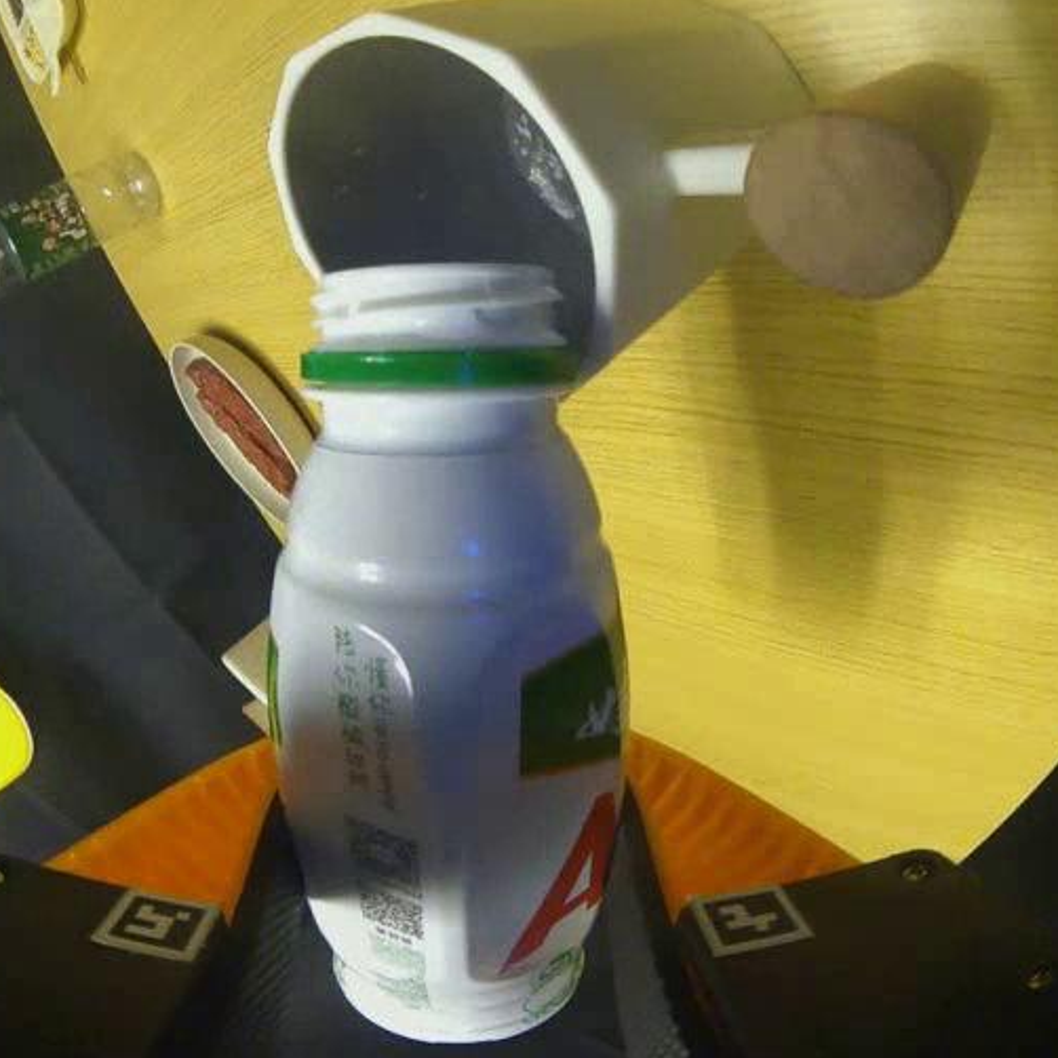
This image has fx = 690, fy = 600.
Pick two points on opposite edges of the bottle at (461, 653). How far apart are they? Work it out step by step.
Actual size ≈ 5.0 cm
Opposite edges: (270, 653), (622, 653)
Size in pixels = 622 − 270 = 352 px
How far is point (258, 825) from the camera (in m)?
0.097
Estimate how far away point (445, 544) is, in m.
0.083
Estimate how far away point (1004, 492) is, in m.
0.207
